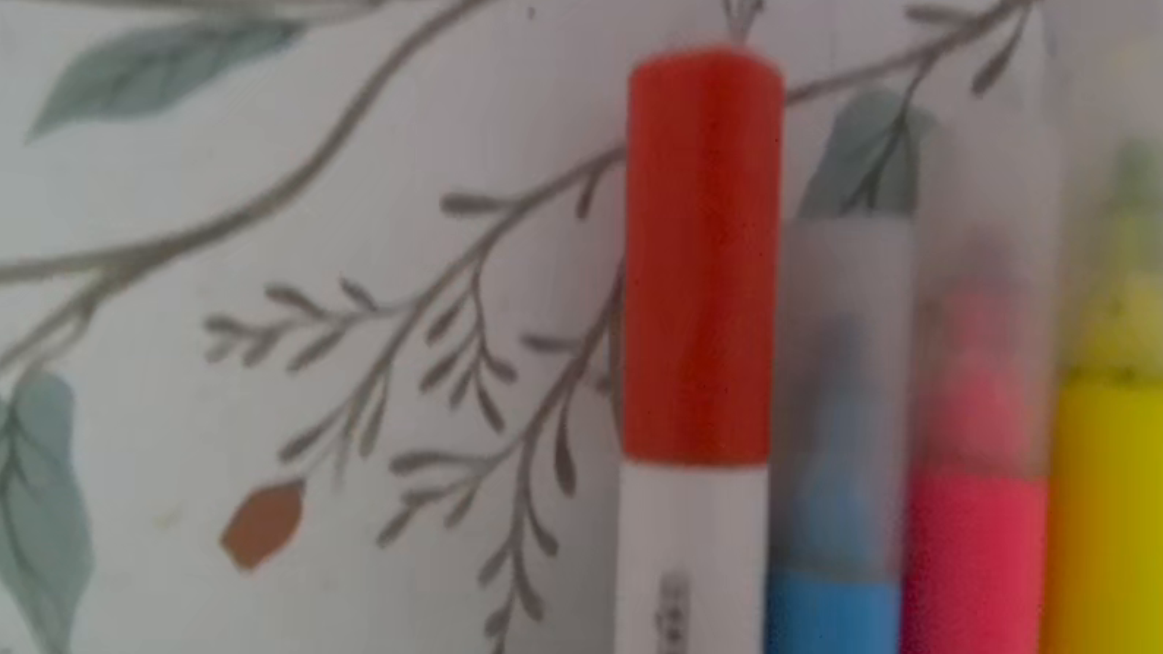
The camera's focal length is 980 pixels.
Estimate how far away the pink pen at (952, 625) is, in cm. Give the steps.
Physical size ≈ 1.4 cm
Endpoints: (904, 623), (1040, 629)
Size in pixels = √((1040 − 904)² + (629 − 623)²) = 136 px
Distance from the camera = focal length × physical size ÷ size in pixels = 980 × 1.4 ÷ 136 = 10.1 cm
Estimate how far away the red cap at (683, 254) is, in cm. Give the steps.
Physical size ≈ 1.5 cm
Endpoints: (627, 252), (776, 259)
Size in pixels = √((776 − 627)² + (259 − 252)²) = 149 px
Distance from the camera = focal length × physical size ÷ size in pixels = 980 × 1.5 ÷ 149 = 9.9 cm
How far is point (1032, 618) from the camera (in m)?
0.105
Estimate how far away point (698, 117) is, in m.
0.094
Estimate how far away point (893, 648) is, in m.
0.104
